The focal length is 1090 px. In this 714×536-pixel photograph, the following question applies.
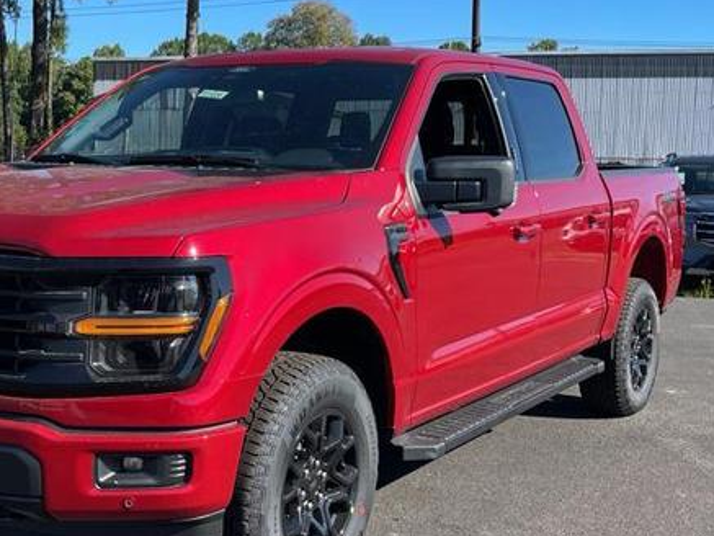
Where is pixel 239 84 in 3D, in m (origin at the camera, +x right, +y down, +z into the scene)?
(-0.52, -0.82, 4.83)

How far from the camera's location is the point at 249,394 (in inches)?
131

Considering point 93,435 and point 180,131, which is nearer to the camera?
point 93,435

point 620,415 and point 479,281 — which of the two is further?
point 620,415

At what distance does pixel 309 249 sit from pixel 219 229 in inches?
15.5

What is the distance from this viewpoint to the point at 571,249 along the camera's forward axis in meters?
5.65

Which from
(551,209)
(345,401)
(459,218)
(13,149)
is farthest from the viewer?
(13,149)

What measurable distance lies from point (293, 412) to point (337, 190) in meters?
0.87

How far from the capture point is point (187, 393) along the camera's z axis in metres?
3.13

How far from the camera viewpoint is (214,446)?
3.19 m

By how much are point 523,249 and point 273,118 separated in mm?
1311

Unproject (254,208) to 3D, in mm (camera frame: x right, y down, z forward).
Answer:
(-335, -194, 3542)

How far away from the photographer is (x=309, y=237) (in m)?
3.59

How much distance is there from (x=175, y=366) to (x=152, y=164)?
1.44 meters

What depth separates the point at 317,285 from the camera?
141 inches

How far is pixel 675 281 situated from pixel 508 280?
9.94 feet

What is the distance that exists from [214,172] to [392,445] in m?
1.22

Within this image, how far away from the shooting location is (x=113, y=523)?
315 cm

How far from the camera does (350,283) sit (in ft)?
12.3

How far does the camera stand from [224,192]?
3584 mm

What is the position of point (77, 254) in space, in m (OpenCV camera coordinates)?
(-0.80, -0.04, 3.08)

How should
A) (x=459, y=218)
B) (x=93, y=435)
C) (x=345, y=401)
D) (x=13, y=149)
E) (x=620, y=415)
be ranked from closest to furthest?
(x=93, y=435)
(x=345, y=401)
(x=459, y=218)
(x=620, y=415)
(x=13, y=149)

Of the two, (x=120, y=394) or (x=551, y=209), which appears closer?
(x=120, y=394)
